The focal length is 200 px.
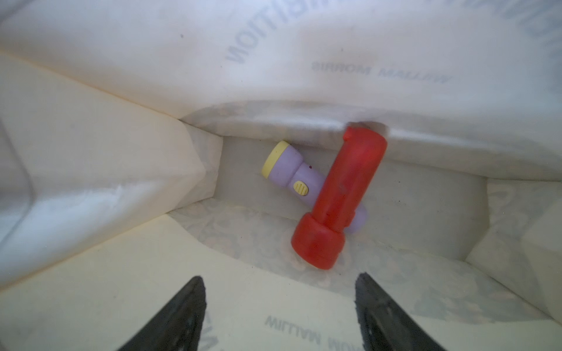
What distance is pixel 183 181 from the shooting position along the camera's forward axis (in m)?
0.150

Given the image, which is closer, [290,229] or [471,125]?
[471,125]

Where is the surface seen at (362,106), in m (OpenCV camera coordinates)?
(0.064, -0.049, 0.152)

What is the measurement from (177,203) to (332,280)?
157 mm

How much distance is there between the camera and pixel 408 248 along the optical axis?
22.1 centimetres

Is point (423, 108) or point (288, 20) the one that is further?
point (423, 108)

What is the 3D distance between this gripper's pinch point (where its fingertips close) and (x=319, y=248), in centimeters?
8.4

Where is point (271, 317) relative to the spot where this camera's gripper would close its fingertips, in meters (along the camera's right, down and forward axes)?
(-0.007, 0.051, 0.055)

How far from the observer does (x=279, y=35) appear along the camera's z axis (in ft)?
0.337

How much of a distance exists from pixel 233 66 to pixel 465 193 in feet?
0.846

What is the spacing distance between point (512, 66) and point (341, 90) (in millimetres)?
81

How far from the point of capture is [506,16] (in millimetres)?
75

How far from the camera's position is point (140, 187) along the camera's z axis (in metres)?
0.106

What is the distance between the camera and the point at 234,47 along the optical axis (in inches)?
4.47

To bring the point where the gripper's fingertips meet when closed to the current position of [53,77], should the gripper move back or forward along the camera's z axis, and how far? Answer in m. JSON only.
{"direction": "back", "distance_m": 0.018}

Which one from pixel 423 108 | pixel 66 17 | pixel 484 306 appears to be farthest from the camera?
pixel 484 306

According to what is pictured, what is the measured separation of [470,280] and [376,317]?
18.9 centimetres

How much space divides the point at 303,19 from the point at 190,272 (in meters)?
0.173

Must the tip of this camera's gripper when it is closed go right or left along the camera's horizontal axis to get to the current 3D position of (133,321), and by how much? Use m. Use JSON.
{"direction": "left", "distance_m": 0.081}

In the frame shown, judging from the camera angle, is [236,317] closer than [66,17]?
No

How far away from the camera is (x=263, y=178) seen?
0.240 m

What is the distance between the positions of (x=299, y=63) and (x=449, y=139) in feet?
0.475

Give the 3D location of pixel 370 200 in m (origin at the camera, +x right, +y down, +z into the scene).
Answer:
(0.104, 0.028, 0.225)

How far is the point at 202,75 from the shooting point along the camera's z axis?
13.0cm

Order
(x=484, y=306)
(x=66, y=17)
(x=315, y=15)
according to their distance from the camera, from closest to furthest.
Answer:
(x=66, y=17) < (x=315, y=15) < (x=484, y=306)

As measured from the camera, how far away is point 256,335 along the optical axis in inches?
5.43

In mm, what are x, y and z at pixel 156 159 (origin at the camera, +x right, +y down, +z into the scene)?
(-76, -8, 120)
